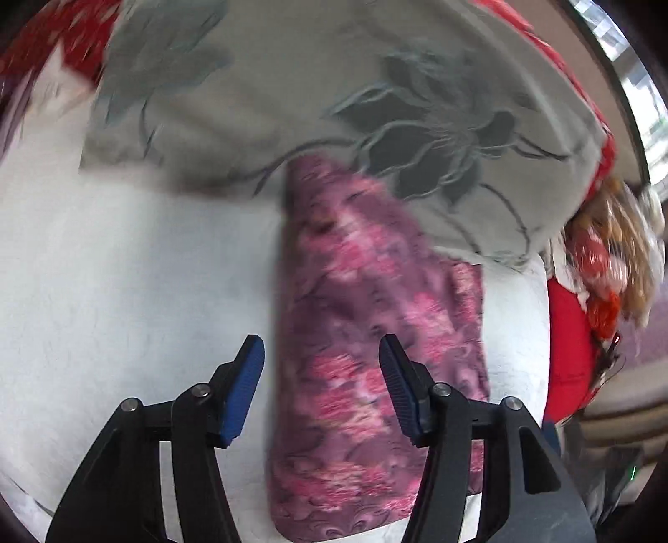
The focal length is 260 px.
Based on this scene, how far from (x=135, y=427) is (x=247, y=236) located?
0.649 ft

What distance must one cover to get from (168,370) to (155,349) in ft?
0.066

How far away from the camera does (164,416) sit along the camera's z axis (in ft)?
0.211

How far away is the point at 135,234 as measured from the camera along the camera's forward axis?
196 millimetres

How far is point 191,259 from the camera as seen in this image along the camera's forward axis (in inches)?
8.26

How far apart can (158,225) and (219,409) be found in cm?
20.4

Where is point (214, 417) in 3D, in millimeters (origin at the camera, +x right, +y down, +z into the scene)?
(-34, 45, 67)

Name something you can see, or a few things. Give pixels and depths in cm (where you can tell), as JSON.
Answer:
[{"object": "white bed", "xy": [125, 293], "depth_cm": 17.9}, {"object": "grey flowered pillow", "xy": [334, 105]}, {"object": "red cushion", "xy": [572, 347]}]

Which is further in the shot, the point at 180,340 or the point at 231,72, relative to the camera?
the point at 180,340

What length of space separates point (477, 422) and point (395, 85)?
20.3 cm

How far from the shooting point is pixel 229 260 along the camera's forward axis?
22.2 cm

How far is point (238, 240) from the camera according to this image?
9.01 inches

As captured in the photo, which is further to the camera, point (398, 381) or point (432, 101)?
point (432, 101)

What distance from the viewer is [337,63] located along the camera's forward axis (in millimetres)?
135

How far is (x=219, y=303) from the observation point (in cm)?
20.7

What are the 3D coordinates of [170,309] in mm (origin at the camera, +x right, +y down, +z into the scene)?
(-130, 29, 189)

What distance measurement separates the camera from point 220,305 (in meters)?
0.207
